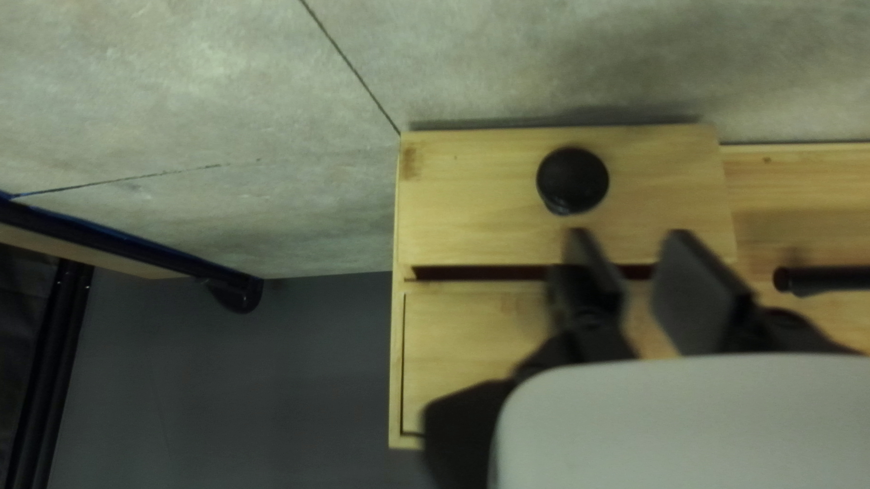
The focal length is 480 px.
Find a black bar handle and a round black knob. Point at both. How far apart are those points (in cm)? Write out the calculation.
Black bar handle: pixel (830, 280), depth ≈ 22.6 cm
Round black knob: pixel (572, 179), depth ≈ 22.4 cm
Gap across the image ≈ 13.0 cm
Depth gap = 22.6 - 22.4 = 0.2 cm
Total distance = √(gap across the image² + depth gap²) = √(13.0² + 0.2²) = 13.0 cm
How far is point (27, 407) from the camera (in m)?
0.663
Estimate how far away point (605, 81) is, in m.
0.219
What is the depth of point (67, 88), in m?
0.226
